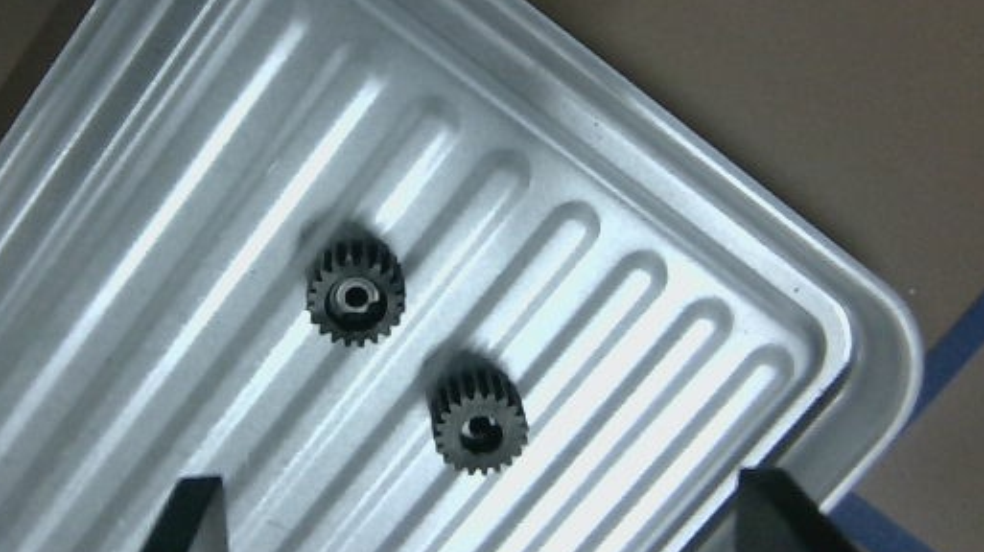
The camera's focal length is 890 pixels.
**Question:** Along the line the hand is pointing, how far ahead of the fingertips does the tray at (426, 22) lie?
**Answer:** About 3.7cm.

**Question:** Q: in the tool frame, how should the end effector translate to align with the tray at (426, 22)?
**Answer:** Left 0.9cm, up 8.7cm.

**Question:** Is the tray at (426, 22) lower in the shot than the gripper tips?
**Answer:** No.

